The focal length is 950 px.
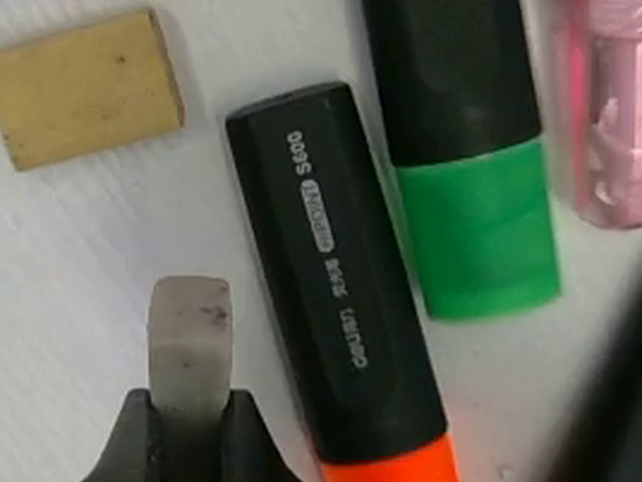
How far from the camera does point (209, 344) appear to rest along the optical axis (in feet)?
0.419

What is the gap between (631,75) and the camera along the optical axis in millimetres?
170

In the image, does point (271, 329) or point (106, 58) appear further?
point (271, 329)

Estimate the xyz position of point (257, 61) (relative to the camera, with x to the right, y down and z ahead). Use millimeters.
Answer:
(-12, -33, 175)

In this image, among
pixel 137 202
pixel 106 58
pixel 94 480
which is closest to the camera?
pixel 94 480

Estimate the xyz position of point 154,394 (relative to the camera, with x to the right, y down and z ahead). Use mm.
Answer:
(-24, 22, 131)

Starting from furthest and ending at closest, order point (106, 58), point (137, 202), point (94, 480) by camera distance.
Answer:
point (137, 202) → point (106, 58) → point (94, 480)

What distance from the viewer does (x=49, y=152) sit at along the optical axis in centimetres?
16.6

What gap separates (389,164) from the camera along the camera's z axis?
0.182 meters

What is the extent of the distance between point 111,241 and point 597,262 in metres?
0.097

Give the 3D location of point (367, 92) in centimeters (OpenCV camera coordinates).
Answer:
(0.8, -2.7, 17.8)

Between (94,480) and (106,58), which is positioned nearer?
(94,480)

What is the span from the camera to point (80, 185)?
0.180m

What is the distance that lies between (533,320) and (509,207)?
0.113ft

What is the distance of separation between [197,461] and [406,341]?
63mm

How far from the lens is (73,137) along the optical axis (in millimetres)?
165

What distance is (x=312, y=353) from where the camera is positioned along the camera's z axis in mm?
182

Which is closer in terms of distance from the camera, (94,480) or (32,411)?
(94,480)

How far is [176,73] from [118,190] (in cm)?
2.5

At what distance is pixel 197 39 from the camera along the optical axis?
172 mm

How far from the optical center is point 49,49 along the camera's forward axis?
0.160 metres

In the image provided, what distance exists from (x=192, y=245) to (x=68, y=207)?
0.084ft

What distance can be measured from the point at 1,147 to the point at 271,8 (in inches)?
2.26
